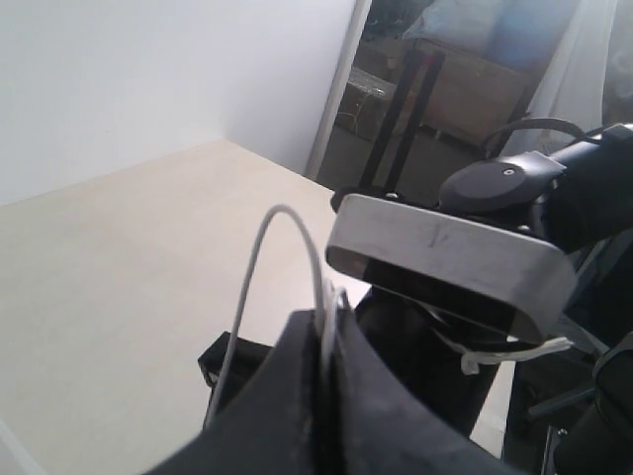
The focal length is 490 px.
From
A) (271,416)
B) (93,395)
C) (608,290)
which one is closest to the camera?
(271,416)

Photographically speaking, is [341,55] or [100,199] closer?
[100,199]

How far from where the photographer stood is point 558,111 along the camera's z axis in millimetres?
2157

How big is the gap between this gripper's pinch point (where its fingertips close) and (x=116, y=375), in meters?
0.451

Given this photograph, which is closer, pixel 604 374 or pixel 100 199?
pixel 604 374

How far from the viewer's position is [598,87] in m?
2.054

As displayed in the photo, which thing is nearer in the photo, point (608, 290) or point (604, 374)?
point (604, 374)

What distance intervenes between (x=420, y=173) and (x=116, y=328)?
109.75 inches

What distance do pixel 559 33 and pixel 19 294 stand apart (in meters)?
2.284

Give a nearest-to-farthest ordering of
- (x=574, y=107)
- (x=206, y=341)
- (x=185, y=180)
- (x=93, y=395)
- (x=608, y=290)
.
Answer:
(x=93, y=395) → (x=206, y=341) → (x=185, y=180) → (x=608, y=290) → (x=574, y=107)

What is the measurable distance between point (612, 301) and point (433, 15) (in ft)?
8.402

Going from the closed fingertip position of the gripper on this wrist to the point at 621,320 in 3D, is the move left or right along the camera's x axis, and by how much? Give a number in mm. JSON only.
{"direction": "right", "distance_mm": 911}

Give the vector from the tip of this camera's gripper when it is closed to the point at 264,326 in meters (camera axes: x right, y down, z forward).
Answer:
(-0.066, 0.109, 0.500)

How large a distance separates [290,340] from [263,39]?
1.070 metres

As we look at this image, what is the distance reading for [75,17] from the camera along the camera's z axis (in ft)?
2.154

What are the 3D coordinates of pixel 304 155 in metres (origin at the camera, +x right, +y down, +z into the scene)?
(-0.037, -0.198, 1.615)

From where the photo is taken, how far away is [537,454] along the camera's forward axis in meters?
0.550

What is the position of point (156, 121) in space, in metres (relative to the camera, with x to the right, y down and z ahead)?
(-0.288, -0.171, 0.890)

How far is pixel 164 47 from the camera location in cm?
82.4

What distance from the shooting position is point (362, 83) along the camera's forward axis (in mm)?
3518

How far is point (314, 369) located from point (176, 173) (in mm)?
864

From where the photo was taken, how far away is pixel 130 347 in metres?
0.534

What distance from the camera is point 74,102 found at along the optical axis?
28.18 inches

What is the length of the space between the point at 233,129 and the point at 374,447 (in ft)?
3.664

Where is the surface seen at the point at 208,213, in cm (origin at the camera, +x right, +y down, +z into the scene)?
(-17.9, -0.4, 81.6)

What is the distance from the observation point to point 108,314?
56.7 cm

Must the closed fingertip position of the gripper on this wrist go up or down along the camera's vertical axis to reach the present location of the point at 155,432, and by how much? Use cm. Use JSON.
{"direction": "down", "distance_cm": 17.1}
